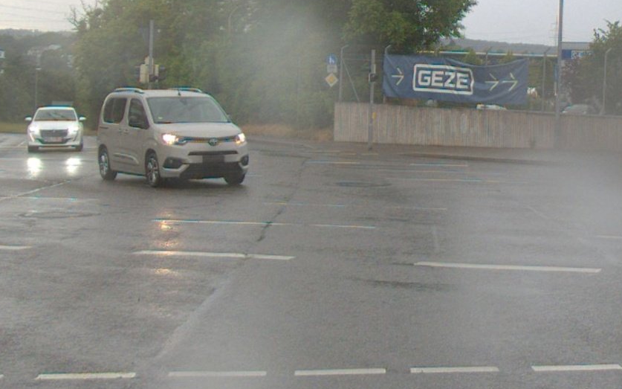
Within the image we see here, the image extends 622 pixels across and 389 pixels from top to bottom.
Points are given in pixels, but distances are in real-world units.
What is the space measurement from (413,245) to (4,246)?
14.4 feet

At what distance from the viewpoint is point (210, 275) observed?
36.3 feet

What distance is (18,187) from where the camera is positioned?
925 inches

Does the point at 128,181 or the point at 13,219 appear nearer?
the point at 13,219

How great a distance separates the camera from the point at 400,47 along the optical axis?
4939 centimetres

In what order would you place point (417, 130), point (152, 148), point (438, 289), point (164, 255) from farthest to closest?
point (417, 130) → point (152, 148) → point (164, 255) → point (438, 289)

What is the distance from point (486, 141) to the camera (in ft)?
136

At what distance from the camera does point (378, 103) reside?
45213 mm

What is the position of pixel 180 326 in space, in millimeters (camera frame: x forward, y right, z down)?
(8541, -881, 856)

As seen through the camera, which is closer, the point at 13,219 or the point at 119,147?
the point at 13,219

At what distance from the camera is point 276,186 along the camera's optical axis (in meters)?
22.9

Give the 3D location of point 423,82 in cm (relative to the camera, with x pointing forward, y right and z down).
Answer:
(4359, 411, -386)

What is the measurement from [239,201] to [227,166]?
14.0 feet

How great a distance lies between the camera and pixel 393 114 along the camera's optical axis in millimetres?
44701

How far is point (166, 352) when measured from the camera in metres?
7.62

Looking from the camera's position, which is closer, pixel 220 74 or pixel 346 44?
pixel 346 44

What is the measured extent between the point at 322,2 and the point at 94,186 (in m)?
32.6

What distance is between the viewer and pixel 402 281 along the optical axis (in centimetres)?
1043

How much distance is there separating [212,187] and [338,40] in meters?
30.1

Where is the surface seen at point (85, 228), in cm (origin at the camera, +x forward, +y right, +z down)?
(1545, -277, 39)

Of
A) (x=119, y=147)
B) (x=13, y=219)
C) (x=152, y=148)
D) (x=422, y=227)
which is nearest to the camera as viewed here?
(x=422, y=227)

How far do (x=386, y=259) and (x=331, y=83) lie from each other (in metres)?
35.8

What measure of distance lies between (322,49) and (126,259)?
39.7 m
